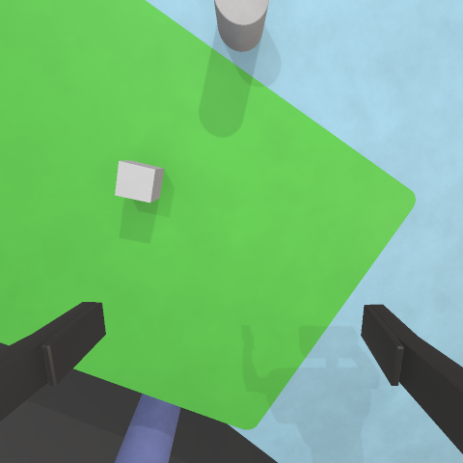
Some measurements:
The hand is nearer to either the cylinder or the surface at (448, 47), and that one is the cylinder.
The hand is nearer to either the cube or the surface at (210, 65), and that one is the cube.
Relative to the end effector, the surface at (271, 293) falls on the right.
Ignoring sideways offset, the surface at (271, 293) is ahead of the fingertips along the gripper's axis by 21.7 centimeters.
